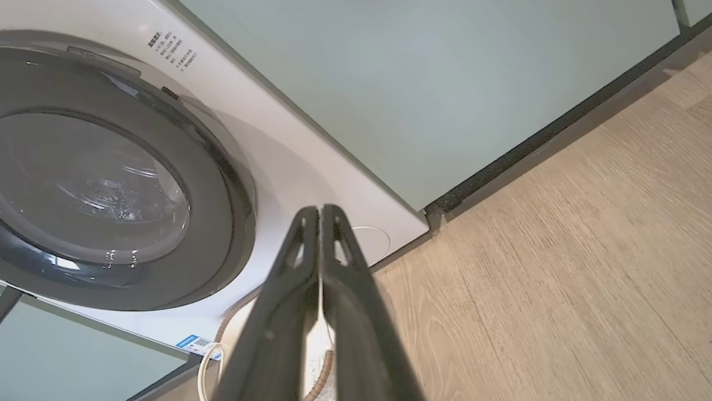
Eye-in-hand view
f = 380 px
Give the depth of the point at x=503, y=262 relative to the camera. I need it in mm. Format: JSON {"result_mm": 584}
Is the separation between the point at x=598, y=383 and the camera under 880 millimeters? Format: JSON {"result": true}
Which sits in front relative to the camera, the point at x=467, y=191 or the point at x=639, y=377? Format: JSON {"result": "point at x=639, y=377"}
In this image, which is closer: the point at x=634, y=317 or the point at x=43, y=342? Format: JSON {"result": "point at x=634, y=317"}
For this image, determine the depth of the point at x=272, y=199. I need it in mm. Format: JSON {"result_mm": 561}
